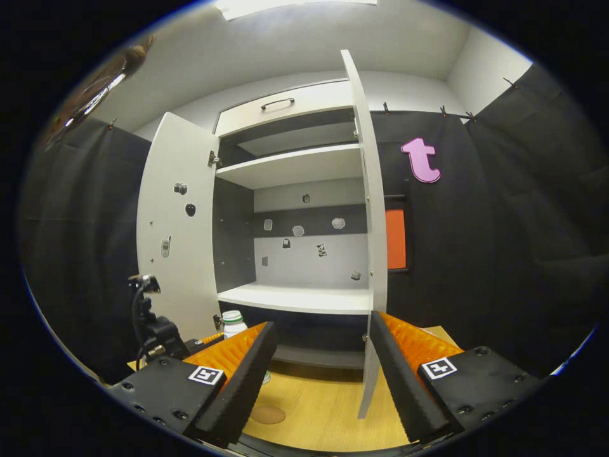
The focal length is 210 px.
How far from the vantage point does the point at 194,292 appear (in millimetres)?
502

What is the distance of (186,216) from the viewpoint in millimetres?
500

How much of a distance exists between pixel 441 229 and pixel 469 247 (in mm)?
183

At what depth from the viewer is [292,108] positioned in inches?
20.89

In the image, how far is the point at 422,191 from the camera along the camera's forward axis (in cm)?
83.8

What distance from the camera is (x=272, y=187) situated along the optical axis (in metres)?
0.884

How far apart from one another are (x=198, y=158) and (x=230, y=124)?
0.204 m

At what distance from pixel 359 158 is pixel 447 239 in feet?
2.103

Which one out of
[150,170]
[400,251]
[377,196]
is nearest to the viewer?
[377,196]

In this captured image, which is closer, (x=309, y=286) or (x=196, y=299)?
(x=196, y=299)

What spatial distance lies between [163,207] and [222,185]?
0.281m

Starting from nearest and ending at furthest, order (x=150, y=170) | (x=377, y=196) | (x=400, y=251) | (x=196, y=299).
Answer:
(x=377, y=196), (x=150, y=170), (x=196, y=299), (x=400, y=251)

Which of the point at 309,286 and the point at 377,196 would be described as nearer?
the point at 377,196

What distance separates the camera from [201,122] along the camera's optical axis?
1.594m

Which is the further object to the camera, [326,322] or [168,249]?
[326,322]

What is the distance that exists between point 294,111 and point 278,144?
0.745ft

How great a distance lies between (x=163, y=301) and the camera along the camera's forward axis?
15.38 inches

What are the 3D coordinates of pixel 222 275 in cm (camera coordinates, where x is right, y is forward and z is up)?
(-29.2, 66.0, -18.5)

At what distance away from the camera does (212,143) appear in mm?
582

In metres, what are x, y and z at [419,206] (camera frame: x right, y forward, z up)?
(0.544, 0.842, 0.121)

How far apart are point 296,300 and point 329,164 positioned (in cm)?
48.5

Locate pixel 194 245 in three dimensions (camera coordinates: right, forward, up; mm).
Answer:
(-322, 526, -55)

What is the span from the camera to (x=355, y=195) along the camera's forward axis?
30.07 inches
